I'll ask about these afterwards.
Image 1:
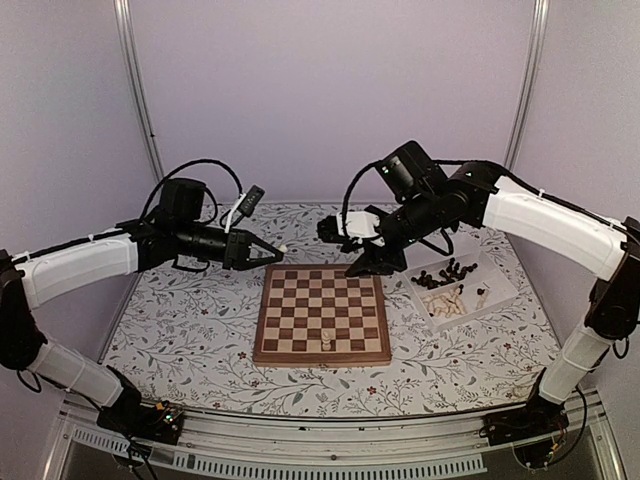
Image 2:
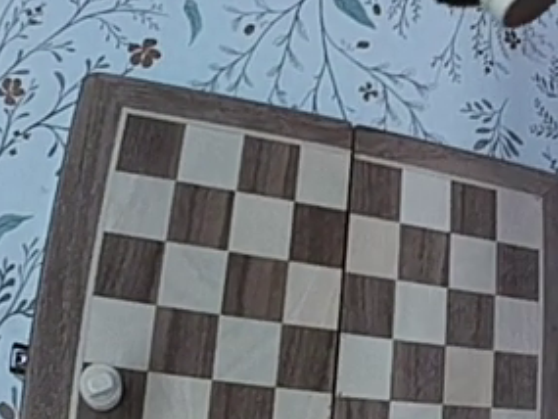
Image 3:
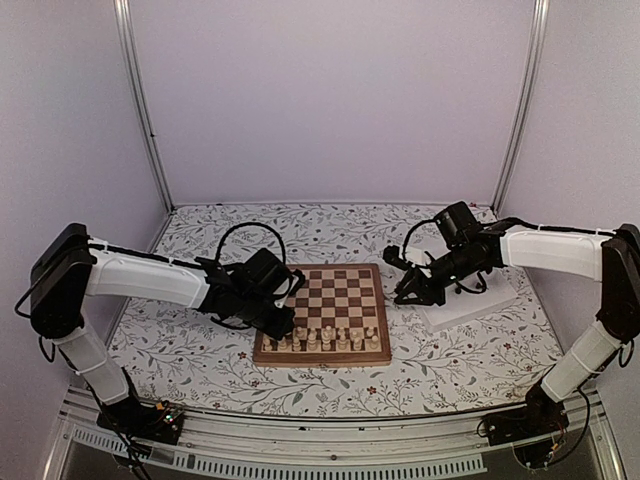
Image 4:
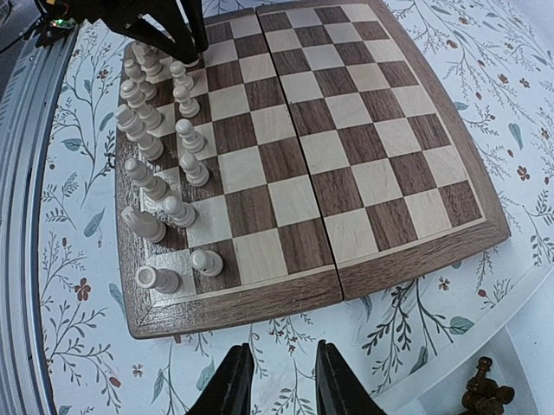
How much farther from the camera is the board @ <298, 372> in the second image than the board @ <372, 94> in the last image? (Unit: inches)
3.5 in
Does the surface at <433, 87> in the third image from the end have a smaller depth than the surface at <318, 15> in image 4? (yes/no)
no
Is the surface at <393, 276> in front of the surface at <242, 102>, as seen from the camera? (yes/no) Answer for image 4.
yes
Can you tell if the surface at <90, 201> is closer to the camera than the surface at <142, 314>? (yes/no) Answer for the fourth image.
no
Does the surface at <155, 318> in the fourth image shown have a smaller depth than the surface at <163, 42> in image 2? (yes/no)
yes
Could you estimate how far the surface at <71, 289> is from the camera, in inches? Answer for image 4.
8.0 in
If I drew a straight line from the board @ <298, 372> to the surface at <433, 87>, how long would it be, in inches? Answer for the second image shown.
8.0 in
